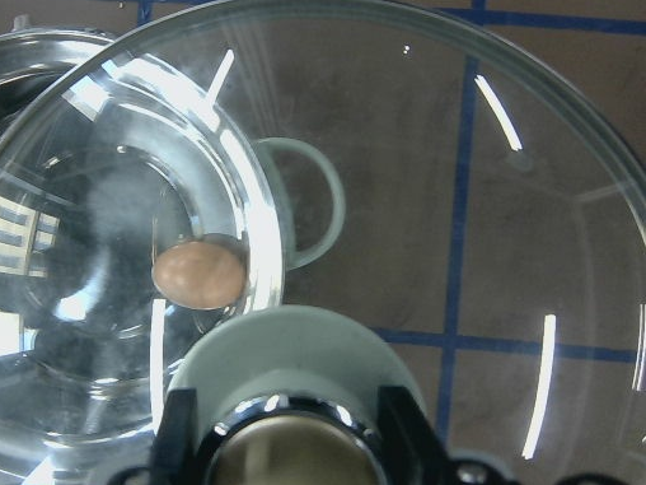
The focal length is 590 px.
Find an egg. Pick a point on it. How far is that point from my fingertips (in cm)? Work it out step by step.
Where the fingertips would meet: at (286, 421), depth ~ 16.0 cm
Egg: at (204, 287), depth ~ 29.2 cm
Ahead = object depth - fingertip depth = 29.2 - 16.0 = 13.2 cm
Right of the fingertips ~ -3.2 cm
Down from the fingertips ~ -1.7 cm
Straight-line distance = sqrt(ahead**2 + right**2 + down**2) = sqrt(13.2**2 + (-3.2)**2 + (-1.7)**2) = 13.7 cm
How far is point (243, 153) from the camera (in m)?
0.265
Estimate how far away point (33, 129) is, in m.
0.193
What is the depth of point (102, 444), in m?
0.232
